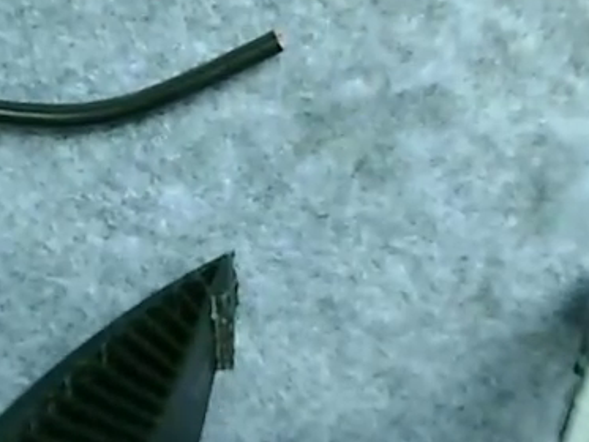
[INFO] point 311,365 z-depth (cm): 15.4
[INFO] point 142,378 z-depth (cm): 10.0
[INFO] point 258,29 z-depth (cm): 13.9
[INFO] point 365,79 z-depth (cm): 14.1
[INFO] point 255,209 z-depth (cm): 14.6
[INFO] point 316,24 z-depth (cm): 13.9
